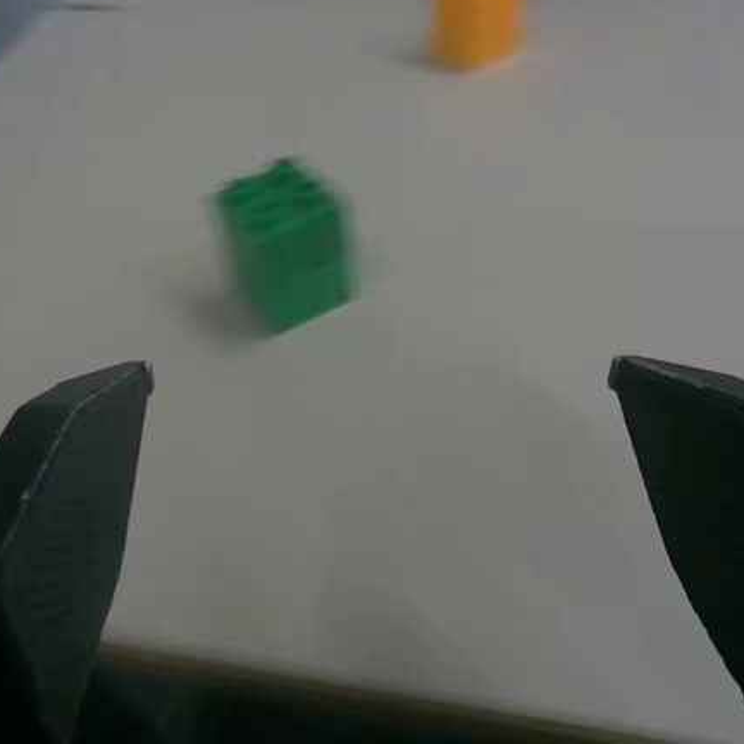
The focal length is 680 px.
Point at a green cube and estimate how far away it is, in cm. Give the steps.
Position in the image: (286, 243)
Endpoints: (270, 162), (306, 321)
Size in pixels = sqrt((306 - 270)**2 + (321 - 162)**2) = 163 px
Actual size ~ 5.2 cm
Depth = focal length * actual size / size in pixels = 680 * 5.2 / 163 = 21.7 cm
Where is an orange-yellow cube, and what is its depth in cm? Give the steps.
Position in the image: (477, 12)
Endpoints: (433, 9), (524, 15)
Size in pixels = sqrt((524 - 433)**2 + (15 - 9)**2) = 91 px
Actual size ~ 4.4 cm
Depth = focal length * actual size / size in pixels = 680 * 4.4 / 91 = 32.9 cm
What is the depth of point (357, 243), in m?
0.23
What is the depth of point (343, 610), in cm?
13.6
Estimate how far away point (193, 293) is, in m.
0.22
